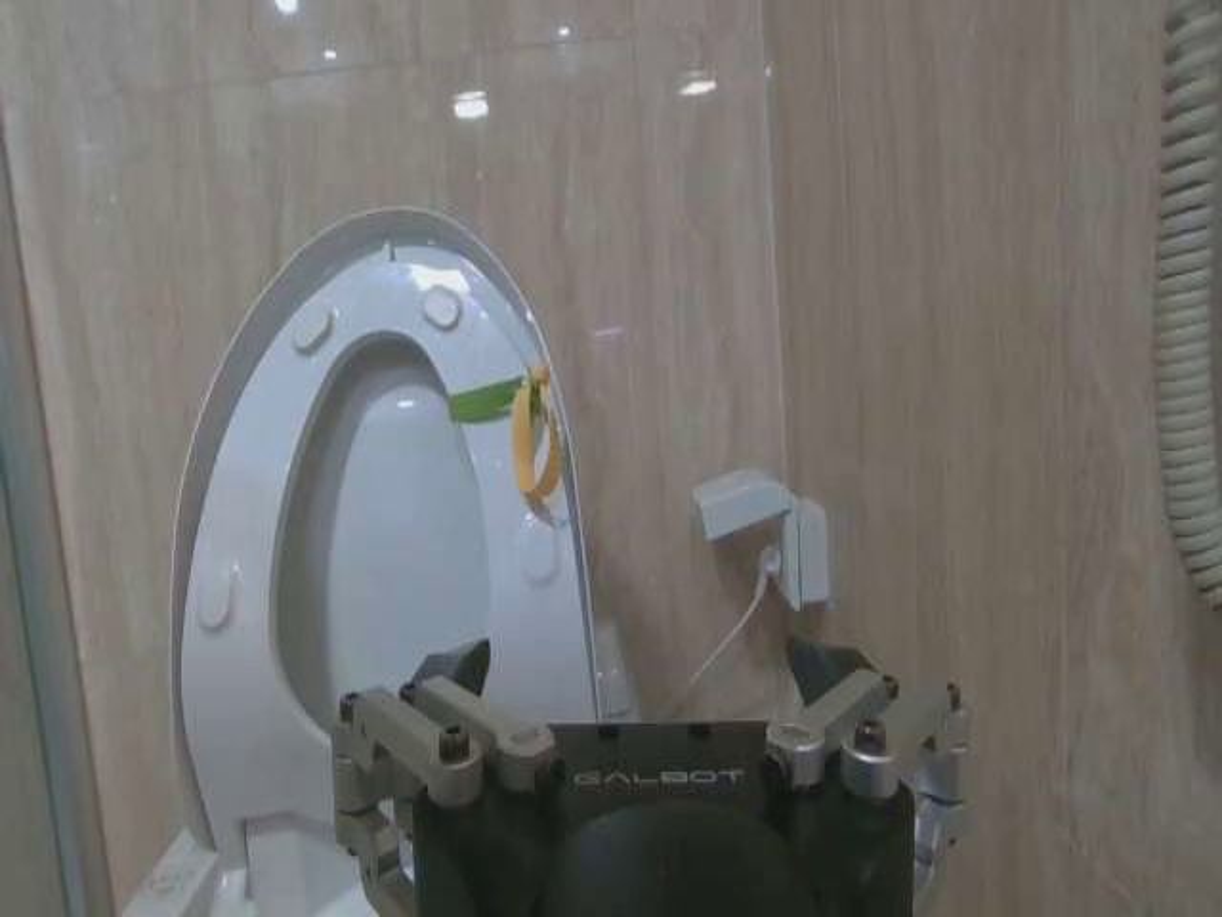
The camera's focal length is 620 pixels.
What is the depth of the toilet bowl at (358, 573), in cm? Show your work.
True size ≈ 38.0 cm
Endpoints: (176, 550), (589, 603)
Apparent size = √((589 − 176)² + (603 − 550)²) = 416 px
Depth = focal length × true size / apparent size = 620 × 38.0 / 416 = 56.6 cm
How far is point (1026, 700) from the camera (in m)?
0.446
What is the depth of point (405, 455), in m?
0.625
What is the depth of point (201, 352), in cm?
89.3
